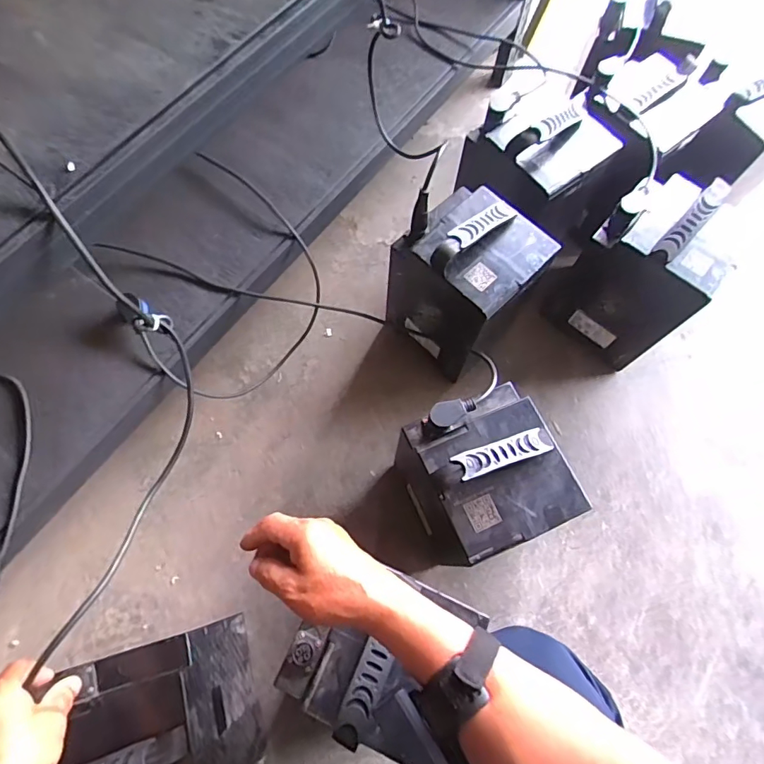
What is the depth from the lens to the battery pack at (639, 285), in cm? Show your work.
Edge pixels: (578, 336), (728, 186)
Physical size parallel to the image plane: about 34.2 cm
Apparent size = sqrt((728 - 578)^2 + (336 - 186)^2) = 212 px
Focal length: about 490 px
Depth = focal length * physical size / apparent size = 490 * 34.2 / 212 = 79.0 cm
